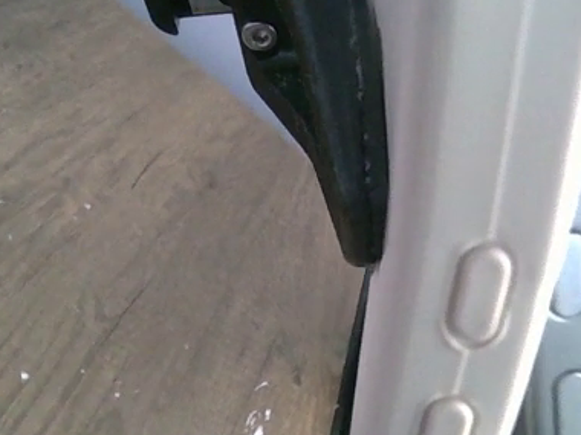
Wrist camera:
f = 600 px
[request] Determine whether point 300,208 or point 372,133 is closer to the camera.
[reply] point 372,133
[request] Taking point 29,348 as the closer one, how much farther is point 242,153? No need to be exact. Spell it out.
[reply] eleven inches
[request] Distance of point 350,84 from the lens? No need to be exact. Spell it out.
[reply] three inches
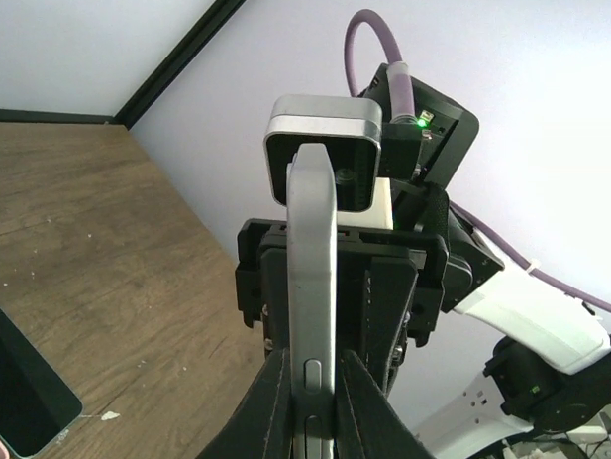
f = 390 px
[request] Determine whether point 572,423 or point 172,92 is closer to the camera.
[reply] point 572,423
[request] Taking point 530,413 as the closer one, how much farther is point 148,126? No need to be exact. Spell it out.
[reply] eighteen inches
[request] Distance of point 164,324 from the lens? No need to be exact. Spell it out.
[reply] twenty-two inches
